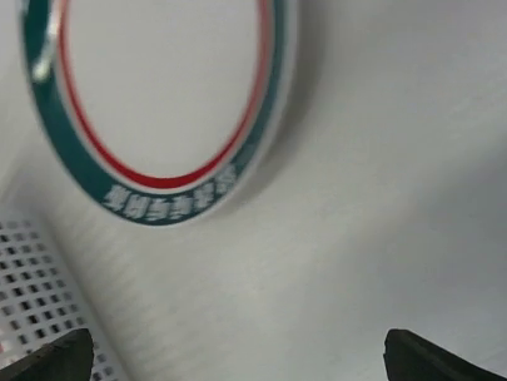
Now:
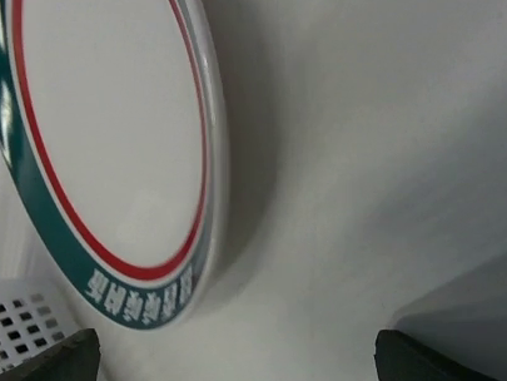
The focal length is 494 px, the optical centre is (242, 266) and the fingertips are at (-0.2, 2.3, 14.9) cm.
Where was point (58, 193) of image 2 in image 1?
[80, 122]
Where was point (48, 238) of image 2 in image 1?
[64, 160]
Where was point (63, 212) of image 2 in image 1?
[84, 139]
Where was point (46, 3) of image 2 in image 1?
out of view
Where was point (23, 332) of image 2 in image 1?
[4, 251]
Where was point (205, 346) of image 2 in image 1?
[214, 245]
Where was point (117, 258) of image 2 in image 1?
[138, 174]
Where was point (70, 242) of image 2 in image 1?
[89, 164]
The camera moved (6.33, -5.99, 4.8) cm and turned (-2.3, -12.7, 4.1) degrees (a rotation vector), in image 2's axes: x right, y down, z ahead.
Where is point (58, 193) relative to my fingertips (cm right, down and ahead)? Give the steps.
In image 1: (80, 122)
Lens distortion: small
Without the rotation = (80, 122) rotated by (2.3, 12.7, -4.1) degrees = (184, 115)
Parallax in x = 184 - 58 = 126 px
Pixels from centre = 184 - 242 = -58 px
Depth = (focal length * move right - pixels from centre * move ahead) / parallax = (494 * 6.33 - (-58) * 4.8) / 126 = (3127.02 - (-278.4)) / 126 = 3405.42 / 126 = 27.0 cm
Right of the camera = (x - centre x) * depth / focal length = (58 - 242) * 27.0 / 494 = -10.1 cm
Down from the camera = (y - centre y) * depth / focal length = (193 - 266) * 27.0 / 494 = -4.0 cm
Offset = (right, down, depth) - fingertips = (-10.1, -4.0, 27.0) - (-0.2, 2.3, 14.9) = (-9.9, -6.3, 12.1) cm
Is that point where the fingertips would close? no
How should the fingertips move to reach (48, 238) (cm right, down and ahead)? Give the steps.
In image 1: (64, 160)
Lens distortion: small
Without the rotation = (64, 160) rotated by (2.3, 12.7, -4.1) degrees = (172, 154)
Parallax in x = 172 - 48 = 124 px
Pixels from centre = 172 - 242 = -70 px
Depth = (focal length * move right - pixels from centre * move ahead) / parallax = (494 * 6.33 - (-70) * 4.8) / 124 = (3127.02 - (-336)) / 124 = 3463.02 / 124 = 27.9 cm
Right of the camera = (x - centre x) * depth / focal length = (48 - 242) * 27.9 / 494 = -11.0 cm
Down from the camera = (y - centre y) * depth / focal length = (238 - 266) * 27.9 / 494 = -1.6 cm
Offset = (right, down, depth) - fingertips = (-11.0, -1.6, 27.9) - (-0.2, 2.3, 14.9) = (-10.8, -3.9, 13.0) cm
Is that point where the fingertips would close? no
